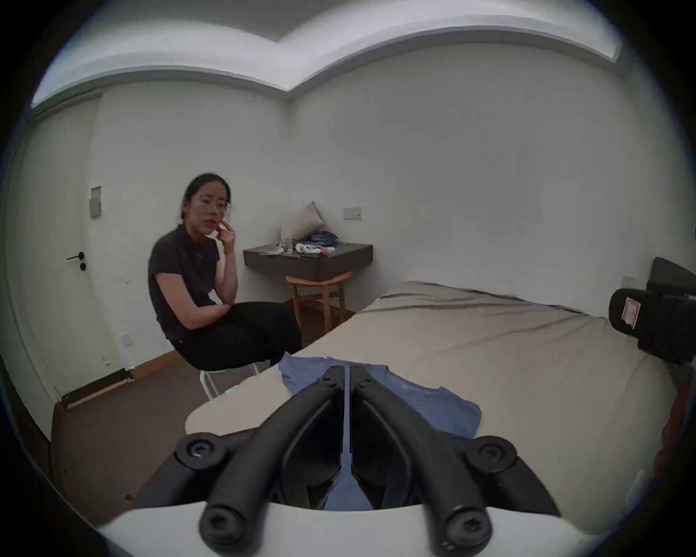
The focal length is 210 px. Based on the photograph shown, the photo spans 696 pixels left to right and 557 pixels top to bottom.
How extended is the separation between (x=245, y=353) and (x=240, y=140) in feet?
5.786

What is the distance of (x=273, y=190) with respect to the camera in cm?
177.6

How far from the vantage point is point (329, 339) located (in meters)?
0.808

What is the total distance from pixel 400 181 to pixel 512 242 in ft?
2.739

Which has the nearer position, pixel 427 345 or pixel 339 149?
pixel 427 345

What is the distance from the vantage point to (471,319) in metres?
0.863

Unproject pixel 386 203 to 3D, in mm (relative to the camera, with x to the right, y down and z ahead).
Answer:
(278, -545, 1399)

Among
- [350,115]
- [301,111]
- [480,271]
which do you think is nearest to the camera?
[480,271]

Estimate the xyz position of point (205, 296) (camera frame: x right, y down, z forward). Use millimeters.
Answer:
(-560, 68, 684)

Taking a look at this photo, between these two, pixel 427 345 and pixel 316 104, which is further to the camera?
pixel 316 104

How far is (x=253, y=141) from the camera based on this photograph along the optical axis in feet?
4.885

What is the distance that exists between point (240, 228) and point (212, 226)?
44.16 inches

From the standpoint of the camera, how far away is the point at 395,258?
148.3 cm

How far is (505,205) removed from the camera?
3.063 ft

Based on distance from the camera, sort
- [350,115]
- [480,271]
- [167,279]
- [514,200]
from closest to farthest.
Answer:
1. [167,279]
2. [514,200]
3. [480,271]
4. [350,115]

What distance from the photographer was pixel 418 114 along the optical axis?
1041 millimetres

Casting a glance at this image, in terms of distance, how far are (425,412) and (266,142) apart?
2236 millimetres

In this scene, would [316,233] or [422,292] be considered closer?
[422,292]

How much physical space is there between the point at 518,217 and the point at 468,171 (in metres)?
0.407

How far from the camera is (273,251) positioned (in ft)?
4.633

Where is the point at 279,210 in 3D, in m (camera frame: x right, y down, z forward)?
(-0.672, -0.670, 1.870)

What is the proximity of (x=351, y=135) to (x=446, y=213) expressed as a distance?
96.3 centimetres

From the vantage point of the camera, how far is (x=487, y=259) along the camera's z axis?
1.093 meters
